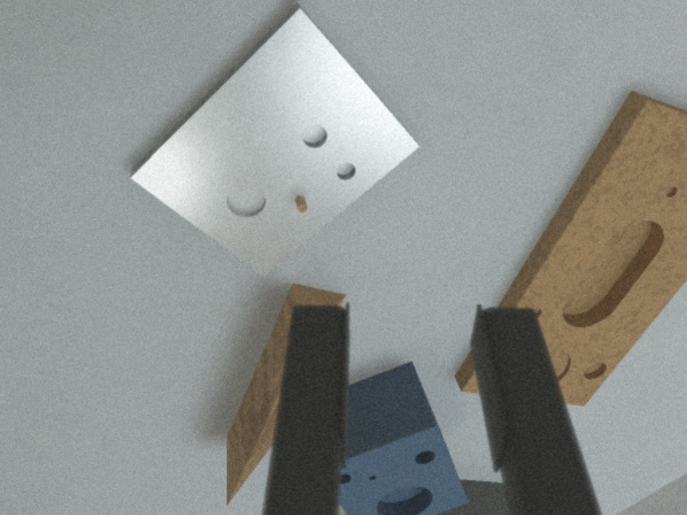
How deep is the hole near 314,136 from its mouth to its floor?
0.6 centimetres
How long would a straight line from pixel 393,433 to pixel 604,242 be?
16.0 centimetres
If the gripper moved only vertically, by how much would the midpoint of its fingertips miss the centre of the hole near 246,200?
6.2 centimetres
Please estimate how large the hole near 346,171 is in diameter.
0.9 centimetres
